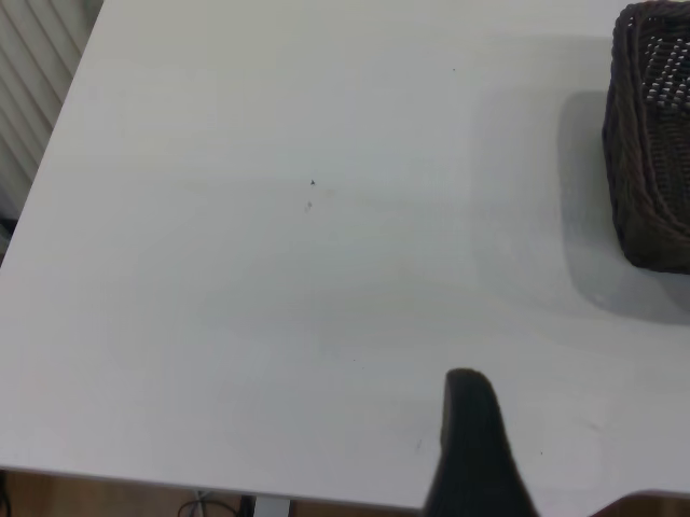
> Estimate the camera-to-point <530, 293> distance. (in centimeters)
It's 47.2cm away.
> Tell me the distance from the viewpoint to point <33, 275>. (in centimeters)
Its depth is about 48.1cm.
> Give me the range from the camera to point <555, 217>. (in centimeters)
I'd say 50.1cm.
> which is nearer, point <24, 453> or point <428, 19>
I'd say point <24, 453>.
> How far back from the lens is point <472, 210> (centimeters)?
That's 50.5cm.
